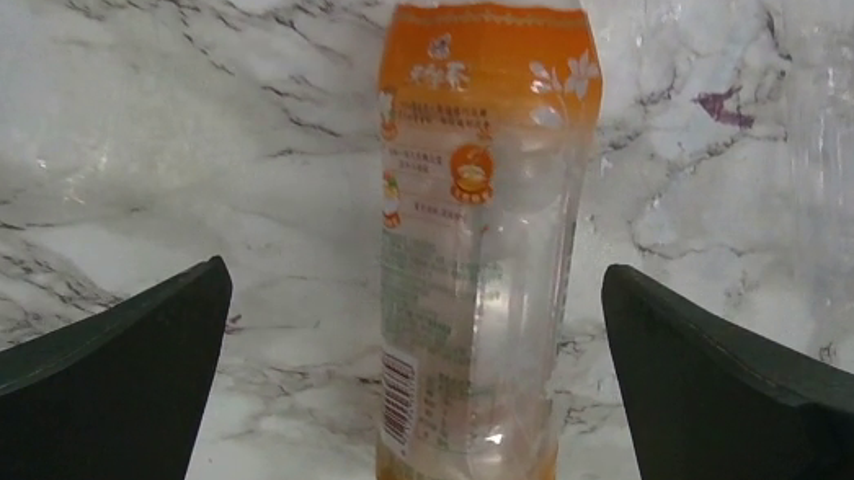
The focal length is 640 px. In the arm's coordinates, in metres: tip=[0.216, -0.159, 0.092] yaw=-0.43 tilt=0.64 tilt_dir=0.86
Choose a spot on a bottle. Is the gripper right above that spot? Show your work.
Bottle: at (490, 75)
Where the gripper would land: (392, 230)
Gap right in the image ≈ 0.023 m
Gap up in the image ≈ 0.045 m
Image right, in the arm's axes = (cos(yaw), sin(yaw)) = (cos(-0.43), sin(-0.43)) = (0.909, -0.417)
Image up, in the arm's axes = (-sin(yaw), cos(yaw)) = (0.417, 0.909)
Move = gap right · image right + gap up · image up = 0.023 · (0.909, -0.417) + 0.045 · (0.417, 0.909) = (0.040, 0.031) m
Target = tip + move = (0.216, -0.159) + (0.040, 0.031) = (0.256, -0.128) m
Length of the move = √(0.040² + 0.031²) = 0.051 m
Lined up (within 0.02 m)? 0.051 ≥ 0.02, so no
